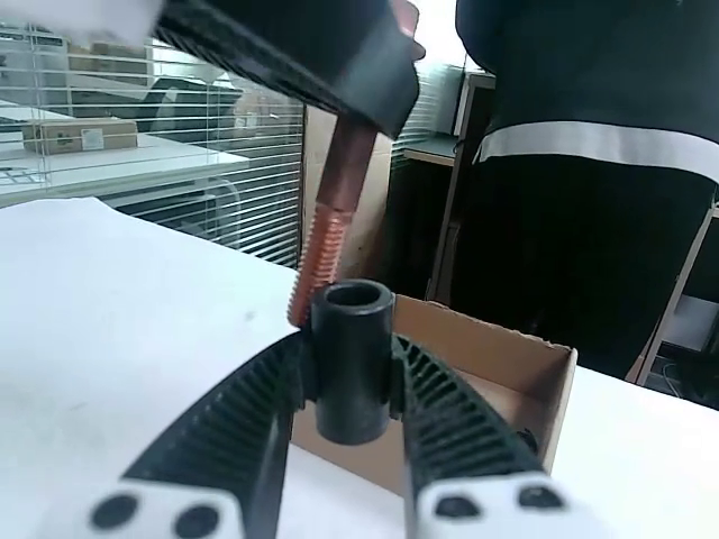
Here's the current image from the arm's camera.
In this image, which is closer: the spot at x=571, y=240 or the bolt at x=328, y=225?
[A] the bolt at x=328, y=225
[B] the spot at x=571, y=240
A

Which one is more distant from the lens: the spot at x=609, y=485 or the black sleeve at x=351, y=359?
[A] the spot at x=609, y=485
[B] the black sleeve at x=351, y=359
A

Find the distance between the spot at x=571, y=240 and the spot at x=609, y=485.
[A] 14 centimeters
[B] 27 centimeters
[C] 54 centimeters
C

